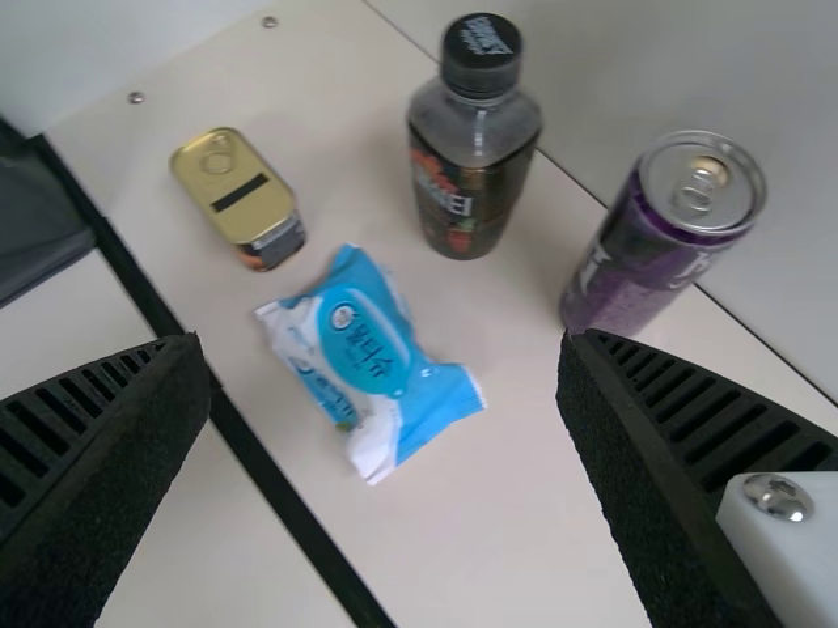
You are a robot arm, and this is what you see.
Prompt: If the blue-and-white wipes pack started tipping sideways toward the dark bottle at column 475, row 127, which side of the blue-and-white wipes pack, right or left as the camera sees it, would need a brace?
Response: right

Prompt: Of the dark bottle at column 475, row 127 or the blue-and-white wipes pack, which would a left-moving sweep hit last?
Response: the blue-and-white wipes pack

